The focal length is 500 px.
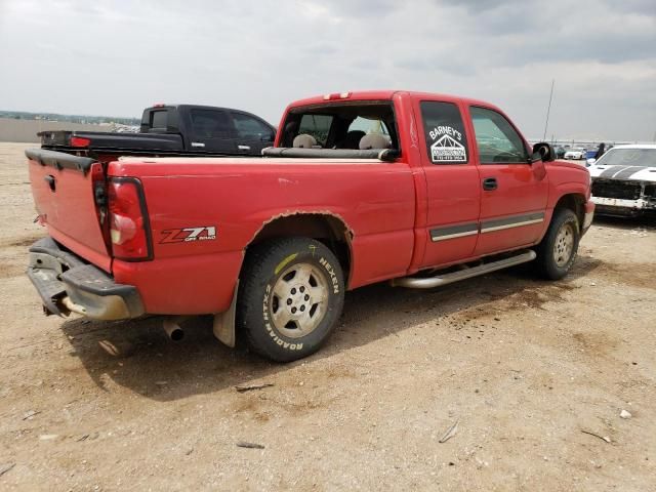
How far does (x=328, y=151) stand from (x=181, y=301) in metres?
1.99

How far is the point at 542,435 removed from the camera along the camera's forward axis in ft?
8.86

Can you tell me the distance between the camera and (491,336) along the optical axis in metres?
4.00

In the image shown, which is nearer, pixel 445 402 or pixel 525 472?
pixel 525 472

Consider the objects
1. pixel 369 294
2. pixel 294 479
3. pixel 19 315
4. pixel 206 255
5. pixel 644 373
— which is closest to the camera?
pixel 294 479

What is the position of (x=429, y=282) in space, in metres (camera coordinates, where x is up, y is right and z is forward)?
(-0.30, 0.83, 4.07)

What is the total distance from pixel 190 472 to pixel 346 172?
2090 millimetres

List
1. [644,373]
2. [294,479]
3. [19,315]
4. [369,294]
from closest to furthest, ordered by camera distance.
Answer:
[294,479] < [644,373] < [19,315] < [369,294]

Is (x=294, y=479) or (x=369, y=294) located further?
(x=369, y=294)

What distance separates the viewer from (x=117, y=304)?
2.66 meters

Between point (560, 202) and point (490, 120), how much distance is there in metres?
1.63

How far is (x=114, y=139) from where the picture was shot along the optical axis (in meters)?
7.05

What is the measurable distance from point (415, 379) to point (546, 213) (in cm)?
291

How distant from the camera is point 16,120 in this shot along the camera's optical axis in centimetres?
3638

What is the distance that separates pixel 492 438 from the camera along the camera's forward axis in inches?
105

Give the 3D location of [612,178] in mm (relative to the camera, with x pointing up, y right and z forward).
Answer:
(1271, 5384, 9469)

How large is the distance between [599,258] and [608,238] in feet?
6.16

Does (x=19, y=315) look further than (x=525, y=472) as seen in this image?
Yes

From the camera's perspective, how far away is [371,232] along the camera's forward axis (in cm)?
365

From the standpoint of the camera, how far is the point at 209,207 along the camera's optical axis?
9.27 feet

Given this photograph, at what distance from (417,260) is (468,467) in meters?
1.89

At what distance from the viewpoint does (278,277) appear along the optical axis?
325 centimetres

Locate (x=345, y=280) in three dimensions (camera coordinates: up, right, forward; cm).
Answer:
(-26, 14, 379)
